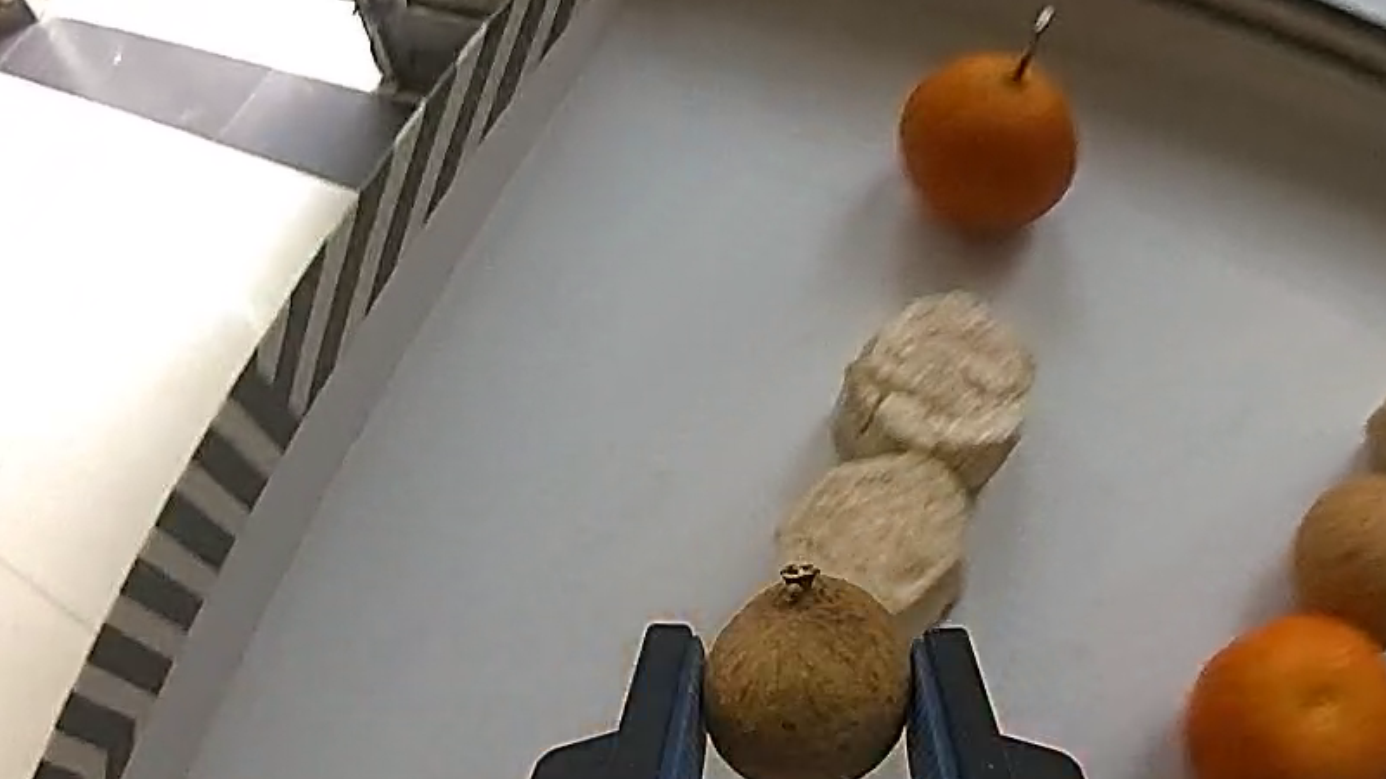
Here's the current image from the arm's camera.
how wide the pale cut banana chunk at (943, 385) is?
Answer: I'd put it at 0.028 m.
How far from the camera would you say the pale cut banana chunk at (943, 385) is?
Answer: Somewhere near 0.162 m.
